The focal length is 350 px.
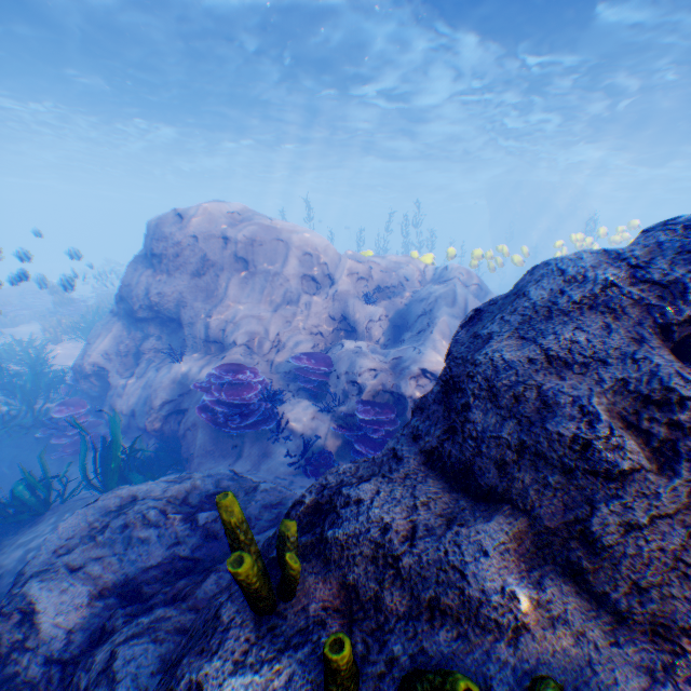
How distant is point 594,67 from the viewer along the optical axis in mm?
15391

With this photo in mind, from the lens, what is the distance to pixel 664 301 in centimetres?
204

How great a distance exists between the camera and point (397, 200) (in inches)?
2296

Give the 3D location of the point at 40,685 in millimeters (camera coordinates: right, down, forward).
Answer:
(-2207, 2457, 2500)

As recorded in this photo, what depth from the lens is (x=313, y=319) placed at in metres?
9.02

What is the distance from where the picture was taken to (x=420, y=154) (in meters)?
30.4

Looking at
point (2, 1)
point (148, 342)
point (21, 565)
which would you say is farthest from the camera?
point (2, 1)

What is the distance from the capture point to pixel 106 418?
931 centimetres

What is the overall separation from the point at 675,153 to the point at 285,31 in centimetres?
3145

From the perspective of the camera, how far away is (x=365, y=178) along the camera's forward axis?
41.6 meters

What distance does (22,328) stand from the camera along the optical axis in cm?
1719

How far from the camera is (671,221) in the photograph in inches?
92.0

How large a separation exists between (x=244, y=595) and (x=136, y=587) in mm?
2114

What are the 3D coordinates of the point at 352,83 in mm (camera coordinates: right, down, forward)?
(362, -13510, 17828)

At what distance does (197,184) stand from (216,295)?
164ft

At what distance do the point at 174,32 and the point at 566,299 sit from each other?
62.9 ft

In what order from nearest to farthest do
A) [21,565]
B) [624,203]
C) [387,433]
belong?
[21,565] < [387,433] < [624,203]

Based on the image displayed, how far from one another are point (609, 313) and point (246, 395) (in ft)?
17.3

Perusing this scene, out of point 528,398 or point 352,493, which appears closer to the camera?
point 528,398

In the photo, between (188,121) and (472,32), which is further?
(188,121)

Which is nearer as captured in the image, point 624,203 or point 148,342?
point 148,342

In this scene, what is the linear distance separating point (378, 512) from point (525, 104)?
24.7 m

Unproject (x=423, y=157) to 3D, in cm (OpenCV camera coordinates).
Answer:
(704, -1695, 3108)
